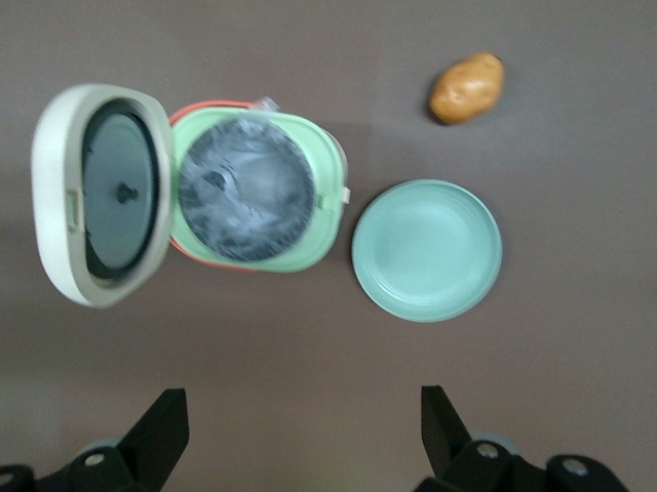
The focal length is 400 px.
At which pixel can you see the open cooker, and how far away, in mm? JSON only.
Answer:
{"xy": [309, 153], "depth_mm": 373}

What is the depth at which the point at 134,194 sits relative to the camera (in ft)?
1.13

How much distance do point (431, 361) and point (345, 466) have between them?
245mm

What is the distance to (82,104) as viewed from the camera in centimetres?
25.5

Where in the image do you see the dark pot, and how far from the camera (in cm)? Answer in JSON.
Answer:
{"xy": [247, 192], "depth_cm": 38.0}

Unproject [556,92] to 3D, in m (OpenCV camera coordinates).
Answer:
(0.285, -0.197, 0.500)

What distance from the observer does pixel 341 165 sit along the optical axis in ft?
1.28

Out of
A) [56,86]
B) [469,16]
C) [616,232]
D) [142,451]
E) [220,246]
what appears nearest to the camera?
[142,451]

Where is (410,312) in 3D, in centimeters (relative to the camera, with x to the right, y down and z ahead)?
(11.1, 9.4, 56.8)

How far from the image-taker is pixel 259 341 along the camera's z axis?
62.8 cm

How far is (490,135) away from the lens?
0.52m

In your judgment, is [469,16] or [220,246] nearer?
[220,246]

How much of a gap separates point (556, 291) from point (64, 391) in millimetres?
829

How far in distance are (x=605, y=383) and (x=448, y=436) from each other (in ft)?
2.05

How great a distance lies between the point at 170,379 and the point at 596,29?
79.4 cm

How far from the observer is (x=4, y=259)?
0.65 m

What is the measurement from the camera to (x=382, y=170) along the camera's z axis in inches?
21.49

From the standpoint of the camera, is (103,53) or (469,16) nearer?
(469,16)

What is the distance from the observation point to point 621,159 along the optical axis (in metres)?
0.51
